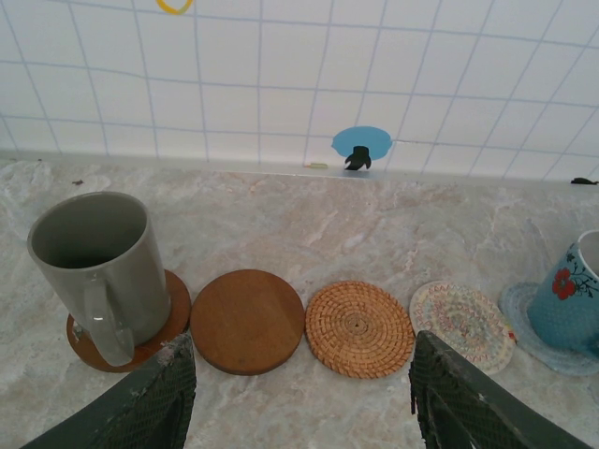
Query: How much do the fingers need to go left or right to get in line with the wooden coaster at pixel (246, 320)? I need it in centimetres. Tell me briefly.
Result: Roughly 5.1 centimeters to the left.
Query: The blue coaster at pixel (521, 323) — how far ahead of the fingertips along the approach axis? I need it in centimetres. Tell me briefly.
Result: Roughly 22.0 centimeters.
Query: Tell me which way, left or right, the TCP should go for the cup at pixel (574, 294). Tell me briefly.
Result: That's right.
